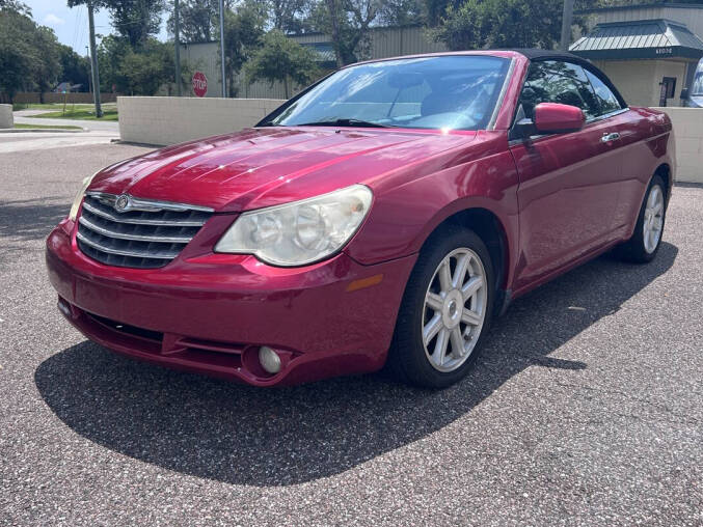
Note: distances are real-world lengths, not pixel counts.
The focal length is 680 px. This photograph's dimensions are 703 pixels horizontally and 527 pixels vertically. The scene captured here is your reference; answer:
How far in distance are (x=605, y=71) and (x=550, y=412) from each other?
28305 mm

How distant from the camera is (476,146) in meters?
3.22

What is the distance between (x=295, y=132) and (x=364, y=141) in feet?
1.95

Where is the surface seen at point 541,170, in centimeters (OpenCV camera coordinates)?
(101, -49, 362)

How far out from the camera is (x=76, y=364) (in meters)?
3.40

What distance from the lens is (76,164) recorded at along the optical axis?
13589mm

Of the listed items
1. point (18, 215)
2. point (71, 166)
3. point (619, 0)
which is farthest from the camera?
point (619, 0)

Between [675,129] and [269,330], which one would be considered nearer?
[269,330]

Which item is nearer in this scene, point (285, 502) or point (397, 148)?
point (285, 502)

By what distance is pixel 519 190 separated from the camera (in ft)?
11.2

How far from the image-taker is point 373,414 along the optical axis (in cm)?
290

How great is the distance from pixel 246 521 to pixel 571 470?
1.18 m

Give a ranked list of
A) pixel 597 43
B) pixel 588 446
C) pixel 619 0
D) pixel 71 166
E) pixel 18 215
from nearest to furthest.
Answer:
pixel 588 446
pixel 18 215
pixel 71 166
pixel 597 43
pixel 619 0

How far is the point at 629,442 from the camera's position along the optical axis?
8.89 ft

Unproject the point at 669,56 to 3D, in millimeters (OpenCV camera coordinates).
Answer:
(11594, -7565, 24835)

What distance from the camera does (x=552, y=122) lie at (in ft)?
11.5

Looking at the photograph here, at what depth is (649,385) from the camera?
323cm

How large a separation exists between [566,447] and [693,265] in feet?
11.5

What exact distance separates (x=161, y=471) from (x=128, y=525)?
31cm

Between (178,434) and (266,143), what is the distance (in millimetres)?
1483

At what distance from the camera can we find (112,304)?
8.83ft

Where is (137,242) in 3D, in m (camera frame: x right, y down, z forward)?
(-0.87, -0.09, 2.74)
